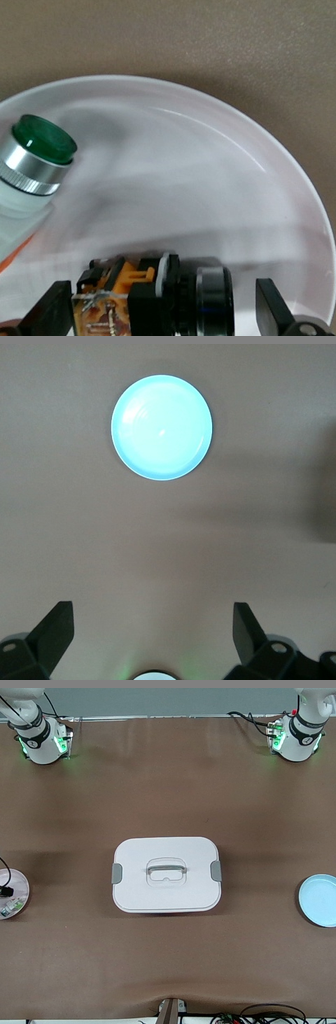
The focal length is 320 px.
In this image, the green button @ (6,198) sits on the gripper's left.
In the tool frame, the up-or-down offset from the tool line to the green button @ (6,198) is 6 cm up.
Distance from the claw tips to the orange switch @ (154,305) is estimated at 4 cm.
